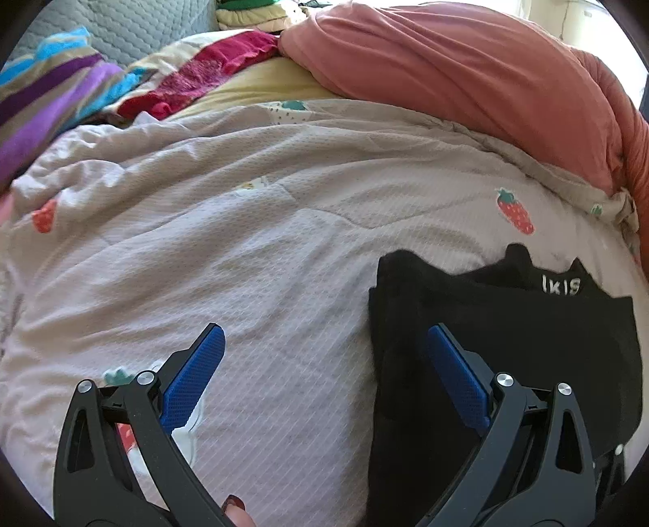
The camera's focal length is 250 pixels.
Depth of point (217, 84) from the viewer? The depth is 0.408 meters.
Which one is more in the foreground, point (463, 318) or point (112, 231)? Closer: point (463, 318)
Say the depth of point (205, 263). Point (205, 263) sits about 0.175 meters away.
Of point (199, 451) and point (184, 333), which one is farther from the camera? Point (184, 333).
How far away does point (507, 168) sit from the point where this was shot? Roughly 0.289 meters from the viewpoint.
